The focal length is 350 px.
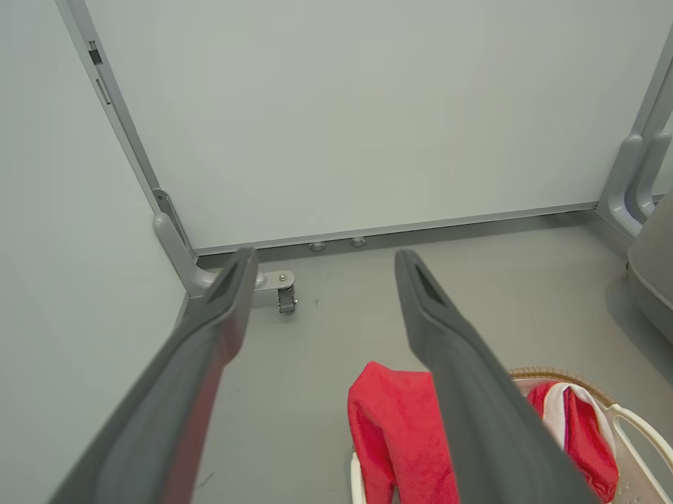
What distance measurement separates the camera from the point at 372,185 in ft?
2.277

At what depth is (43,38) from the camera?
12.89 inches

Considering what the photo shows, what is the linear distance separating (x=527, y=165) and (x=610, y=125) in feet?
0.546

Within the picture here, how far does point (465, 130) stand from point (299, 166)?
316 mm

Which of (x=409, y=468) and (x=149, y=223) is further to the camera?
(x=149, y=223)

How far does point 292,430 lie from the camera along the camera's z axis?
52.4cm

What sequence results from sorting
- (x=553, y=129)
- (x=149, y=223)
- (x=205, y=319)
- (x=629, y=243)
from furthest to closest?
1. (x=629, y=243)
2. (x=553, y=129)
3. (x=149, y=223)
4. (x=205, y=319)

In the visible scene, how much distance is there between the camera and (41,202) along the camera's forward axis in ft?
1.032

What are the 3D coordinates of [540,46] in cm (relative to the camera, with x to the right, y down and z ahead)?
(33.8, -34.2, 56.4)

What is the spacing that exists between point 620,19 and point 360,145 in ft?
1.543

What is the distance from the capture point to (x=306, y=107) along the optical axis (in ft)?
1.906

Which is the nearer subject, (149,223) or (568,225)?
(149,223)

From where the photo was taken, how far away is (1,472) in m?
0.247

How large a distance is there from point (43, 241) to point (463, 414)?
0.400 metres

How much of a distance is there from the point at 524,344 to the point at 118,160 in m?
0.712

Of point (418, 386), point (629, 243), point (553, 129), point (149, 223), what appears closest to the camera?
point (418, 386)

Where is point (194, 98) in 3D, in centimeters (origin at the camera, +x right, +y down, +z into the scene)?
(-23.5, -25.7, 54.6)

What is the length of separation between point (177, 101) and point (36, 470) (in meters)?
0.521

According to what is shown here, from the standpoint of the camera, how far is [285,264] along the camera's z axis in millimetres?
807

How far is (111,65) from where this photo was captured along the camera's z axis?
19.56 inches

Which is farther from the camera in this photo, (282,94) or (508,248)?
(508,248)

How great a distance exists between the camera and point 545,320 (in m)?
0.649

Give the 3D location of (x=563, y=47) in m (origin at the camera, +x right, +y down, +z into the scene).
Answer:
(0.381, -0.344, 0.569)
